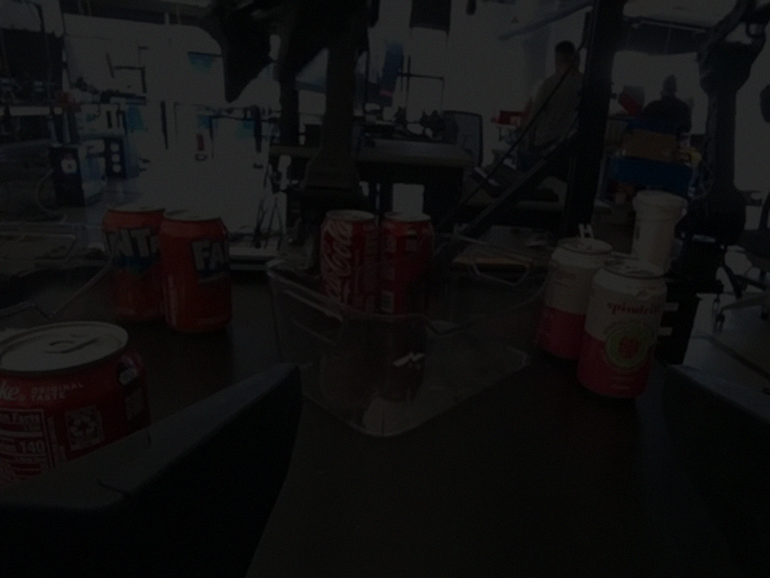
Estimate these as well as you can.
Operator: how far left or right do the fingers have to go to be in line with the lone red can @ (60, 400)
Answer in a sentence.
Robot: Measured sideways from the fingers, the position of the lone red can @ (60, 400) is 0.179m to the left.
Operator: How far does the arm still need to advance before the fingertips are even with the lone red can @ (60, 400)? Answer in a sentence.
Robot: Only counting the approach direction, the lone red can @ (60, 400) is forward of the fingertip plane by 0.097m.
